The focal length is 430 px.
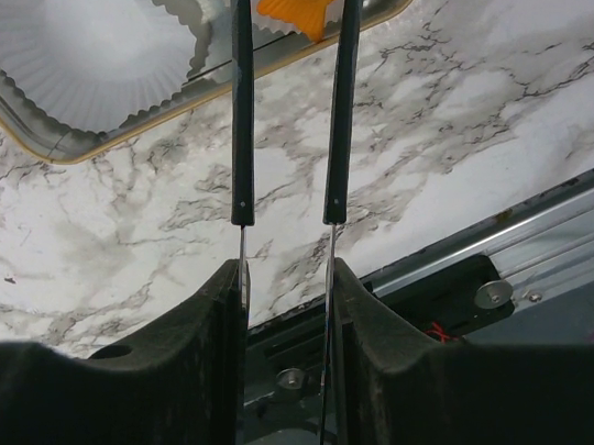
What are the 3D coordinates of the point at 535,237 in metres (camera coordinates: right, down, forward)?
(0.173, 0.011, 0.308)

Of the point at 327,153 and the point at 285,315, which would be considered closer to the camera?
the point at 327,153

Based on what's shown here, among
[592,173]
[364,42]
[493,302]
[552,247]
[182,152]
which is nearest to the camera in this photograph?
[364,42]

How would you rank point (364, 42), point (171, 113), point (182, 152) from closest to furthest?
point (171, 113)
point (364, 42)
point (182, 152)

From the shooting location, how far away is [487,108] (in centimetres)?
24.5

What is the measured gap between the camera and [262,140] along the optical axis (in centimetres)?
25.3

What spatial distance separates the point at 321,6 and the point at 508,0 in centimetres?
12.5

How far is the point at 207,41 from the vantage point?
8.48 inches

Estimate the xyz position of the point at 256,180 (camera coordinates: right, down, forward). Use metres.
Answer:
(-0.025, -0.026, 0.269)

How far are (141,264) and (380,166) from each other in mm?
178

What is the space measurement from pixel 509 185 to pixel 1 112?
28.2 cm

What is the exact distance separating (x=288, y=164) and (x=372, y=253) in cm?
9.5

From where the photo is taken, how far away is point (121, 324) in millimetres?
343

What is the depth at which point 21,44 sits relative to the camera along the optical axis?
0.626 ft

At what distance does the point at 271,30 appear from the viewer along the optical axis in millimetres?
208

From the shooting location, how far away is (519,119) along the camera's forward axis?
25.1 centimetres

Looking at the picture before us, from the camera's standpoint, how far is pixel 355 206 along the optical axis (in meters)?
0.28

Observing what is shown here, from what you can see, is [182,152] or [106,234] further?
[106,234]

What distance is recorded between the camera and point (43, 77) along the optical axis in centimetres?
19.9

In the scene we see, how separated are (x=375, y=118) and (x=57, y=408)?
0.23 meters

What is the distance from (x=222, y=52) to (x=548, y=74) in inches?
7.07

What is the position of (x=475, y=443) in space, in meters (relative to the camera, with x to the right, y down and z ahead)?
(0.012, 0.015, 0.028)

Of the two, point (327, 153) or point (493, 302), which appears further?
point (493, 302)
